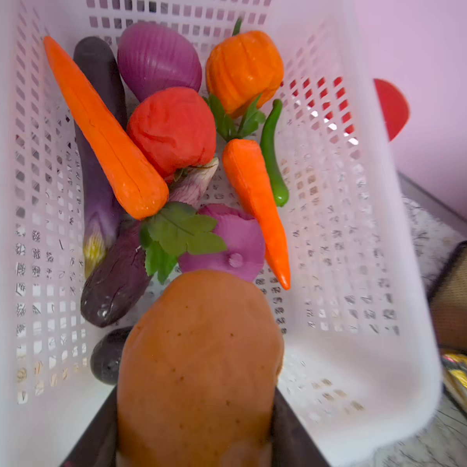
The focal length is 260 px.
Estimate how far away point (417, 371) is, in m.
0.169
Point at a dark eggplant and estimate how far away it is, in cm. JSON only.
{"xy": [109, 349], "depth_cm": 19.2}
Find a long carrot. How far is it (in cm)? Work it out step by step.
Location: (137, 183)
Edge pixels: (54, 75), (157, 211)
Span in pixels = sqrt((157 - 54)^2 + (211 - 75)^2) = 171 px
True span: about 12.0 cm
Distance from the camera = focal length * true span / span in pixels = 260 * 12.0 / 171 = 18.2 cm
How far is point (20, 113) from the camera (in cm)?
15.9
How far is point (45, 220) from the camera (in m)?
0.172
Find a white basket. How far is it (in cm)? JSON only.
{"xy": [360, 373], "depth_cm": 19.1}
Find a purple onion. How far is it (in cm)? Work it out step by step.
Location: (158, 57)
Edge pixels: (118, 65), (196, 52)
Span in pixels = sqrt((196 - 118)^2 + (65 - 52)^2) = 79 px
True span: about 6.7 cm
Distance from the camera = focal length * true span / span in pixels = 260 * 6.7 / 79 = 22.1 cm
